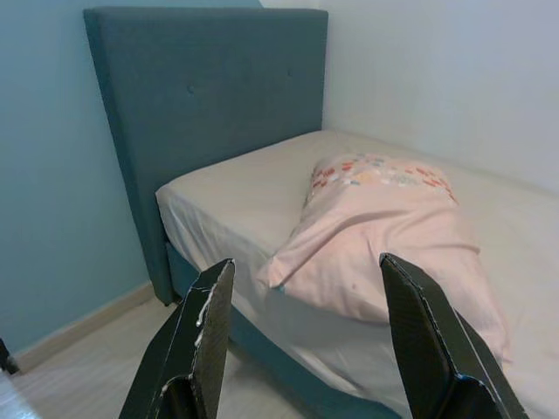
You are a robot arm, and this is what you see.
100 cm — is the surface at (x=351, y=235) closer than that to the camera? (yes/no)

Yes.

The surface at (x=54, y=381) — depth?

94.5 cm.

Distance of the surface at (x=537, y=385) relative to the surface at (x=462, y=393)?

57.1 cm.

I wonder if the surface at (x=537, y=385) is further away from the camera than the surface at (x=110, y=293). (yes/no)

No.

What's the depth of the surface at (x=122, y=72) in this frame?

83.7 cm.

